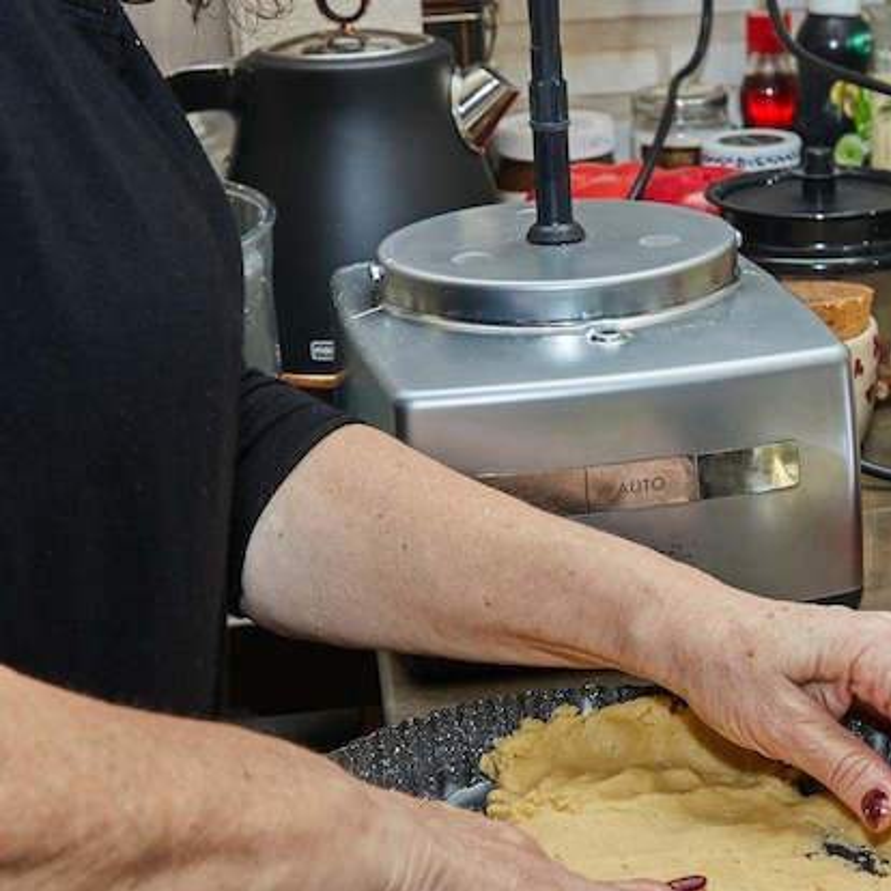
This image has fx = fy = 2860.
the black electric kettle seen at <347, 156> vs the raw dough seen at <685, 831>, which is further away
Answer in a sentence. Of the two, the black electric kettle seen at <347, 156> and the raw dough seen at <685, 831>, the farther is the black electric kettle.
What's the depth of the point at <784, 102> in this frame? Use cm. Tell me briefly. The point at <784, 102> sits 205.4 cm from the camera.
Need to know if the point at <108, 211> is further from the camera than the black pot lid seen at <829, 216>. no
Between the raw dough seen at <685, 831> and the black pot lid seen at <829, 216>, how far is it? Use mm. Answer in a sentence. The black pot lid seen at <829, 216> and the raw dough seen at <685, 831> are 534 mm apart.
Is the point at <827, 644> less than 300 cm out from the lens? yes
